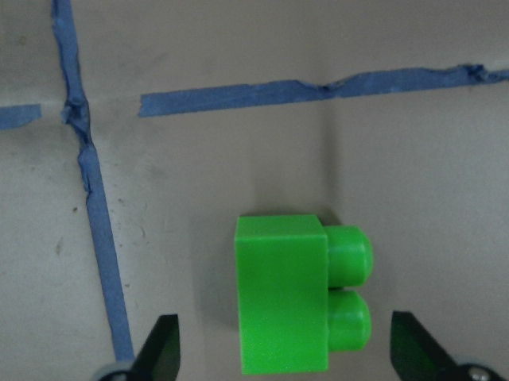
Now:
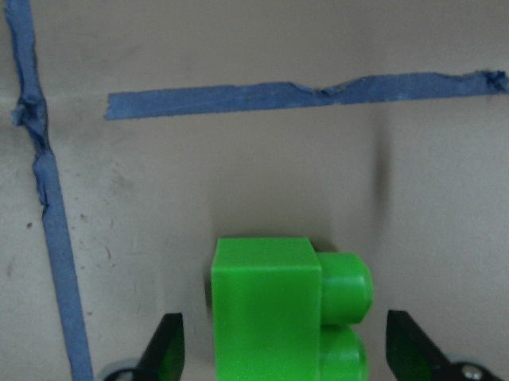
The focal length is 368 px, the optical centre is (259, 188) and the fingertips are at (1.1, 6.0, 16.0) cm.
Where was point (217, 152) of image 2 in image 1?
[235, 142]
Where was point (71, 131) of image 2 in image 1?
[110, 127]
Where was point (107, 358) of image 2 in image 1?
[143, 325]
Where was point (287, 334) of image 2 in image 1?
[299, 294]
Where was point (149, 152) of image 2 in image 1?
[177, 144]
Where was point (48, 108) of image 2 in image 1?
[90, 108]
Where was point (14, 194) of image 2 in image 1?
[62, 183]
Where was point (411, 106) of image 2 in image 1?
[402, 98]
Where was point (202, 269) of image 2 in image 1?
[224, 244]
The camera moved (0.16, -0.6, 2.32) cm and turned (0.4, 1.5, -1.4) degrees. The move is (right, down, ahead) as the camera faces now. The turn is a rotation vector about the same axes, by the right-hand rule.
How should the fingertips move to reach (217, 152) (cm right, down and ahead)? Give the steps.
Match in image 1: (235, 142)
Lens distortion: small
Corrected for the turn = (235, 142) rotated by (-0.4, -1.5, 1.4) degrees = (226, 144)
Disparity in x = 226 - 217 = 9 px, too small to triangulate
Depth by eye ≈ 14.7 cm
Right of the camera = (x - centre x) * depth / focal length = (217 - 259) * 14.7 / 368 = -1.7 cm
Down from the camera = (y - centre y) * depth / focal length = (152 - 188) * 14.7 / 368 = -1.4 cm
Offset = (right, down, depth) - fingertips = (-1.7, -1.4, 14.7) - (1.1, 6.0, 16.0) = (-2.8, -7.4, -1.3) cm
Would closing now pinch that exact spot? no
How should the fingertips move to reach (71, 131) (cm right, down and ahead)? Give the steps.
Match in image 1: (110, 127)
Lens distortion: small
Corrected for the turn = (110, 127) rotated by (-0.4, -1.5, 1.4) degrees = (100, 125)
Disparity in x = 100 - 71 = 29 px
Pixels from centre = 100 - 259 = -159 px
Depth = (focal length * move right - pixels from centre * move ahead) / disparity = (368 * 0.16 - (-159) * 2.32) / 29 = (58.88 - (-368.88)) / 29 = 427.76 / 29 = 14.8 cm
Right of the camera = (x - centre x) * depth / focal length = (71 - 259) * 14.8 / 368 = -7.6 cm
Down from the camera = (y - centre y) * depth / focal length = (131 - 188) * 14.8 / 368 = -2.3 cm
Offset = (right, down, depth) - fingertips = (-7.6, -2.3, 14.8) - (1.1, 6.0, 16.0) = (-8.7, -8.3, -1.2) cm
Would closing now pinch that exact spot? no
